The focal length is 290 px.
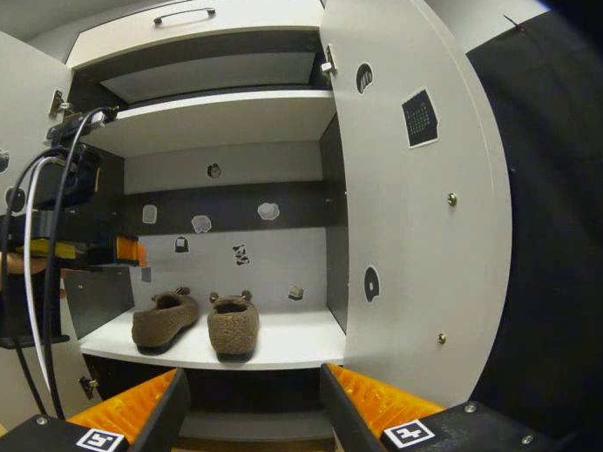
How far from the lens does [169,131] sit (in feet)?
1.632

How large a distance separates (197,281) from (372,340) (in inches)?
19.39

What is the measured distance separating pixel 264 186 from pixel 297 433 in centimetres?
62.3

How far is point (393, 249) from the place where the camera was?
0.253m

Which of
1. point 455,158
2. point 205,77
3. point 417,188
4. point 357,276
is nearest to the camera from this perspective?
point 455,158

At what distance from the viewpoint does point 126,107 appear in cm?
59.6

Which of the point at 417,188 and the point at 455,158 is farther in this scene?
the point at 417,188

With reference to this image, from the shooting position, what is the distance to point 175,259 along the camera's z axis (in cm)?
63.5

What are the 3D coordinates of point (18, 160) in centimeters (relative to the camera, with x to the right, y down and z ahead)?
(-40.6, -12.3, 23.7)

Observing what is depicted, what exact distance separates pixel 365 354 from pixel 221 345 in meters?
0.211

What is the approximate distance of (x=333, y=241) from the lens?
603mm

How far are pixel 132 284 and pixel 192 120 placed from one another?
497mm

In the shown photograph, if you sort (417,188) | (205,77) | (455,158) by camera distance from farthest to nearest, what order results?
1. (205,77)
2. (417,188)
3. (455,158)

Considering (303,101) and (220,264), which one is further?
(220,264)

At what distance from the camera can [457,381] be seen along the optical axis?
132mm

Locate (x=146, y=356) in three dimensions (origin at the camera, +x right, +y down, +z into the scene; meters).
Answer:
(-0.251, 0.252, 0.367)

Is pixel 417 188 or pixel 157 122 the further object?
pixel 157 122

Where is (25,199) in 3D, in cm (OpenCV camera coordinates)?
(-40.5, -5.6, 26.0)

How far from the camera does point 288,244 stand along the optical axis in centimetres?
67.1

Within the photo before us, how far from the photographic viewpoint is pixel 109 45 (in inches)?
13.63

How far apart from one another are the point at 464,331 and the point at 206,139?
618 mm

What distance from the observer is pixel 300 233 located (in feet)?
2.210

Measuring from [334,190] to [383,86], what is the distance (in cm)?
34.2
